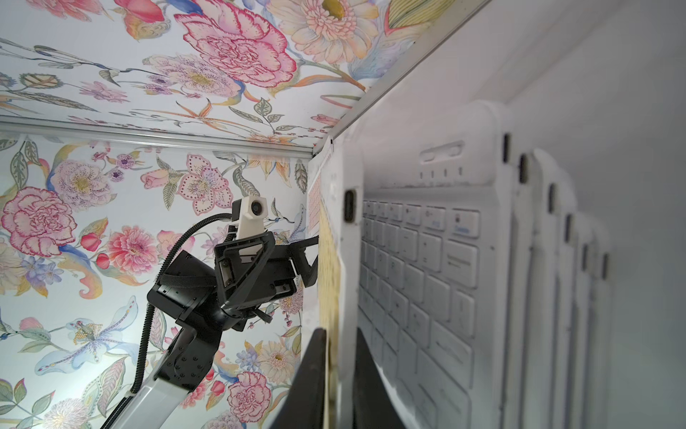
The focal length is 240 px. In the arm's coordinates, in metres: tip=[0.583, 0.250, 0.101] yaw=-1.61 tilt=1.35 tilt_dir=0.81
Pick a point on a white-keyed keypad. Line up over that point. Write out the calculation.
White-keyed keypad: at (415, 267)
Going straight down, the gripper lands at: (429, 335)
Error right in the image ≈ -0.006 m
Error up in the image ≈ 0.028 m
Image right, in the arm's axes = (cos(yaw), sin(yaw)) = (cos(-1.61), sin(-1.61)) = (-0.039, -0.999)
Image up, in the arm's axes = (-sin(yaw), cos(yaw)) = (0.999, -0.039)
Move = error right · image right + error up · image up = -0.006 · (-0.039, -0.999) + 0.028 · (0.999, -0.039) = (0.028, 0.005) m
Goal = tip + move = (0.583, 0.250) + (0.028, 0.005) = (0.611, 0.255) m
Distance to move = √(0.028² + 0.005²) = 0.028 m
Lined up before the move (within 0.02 m)? 0.028 ≥ 0.02, so no
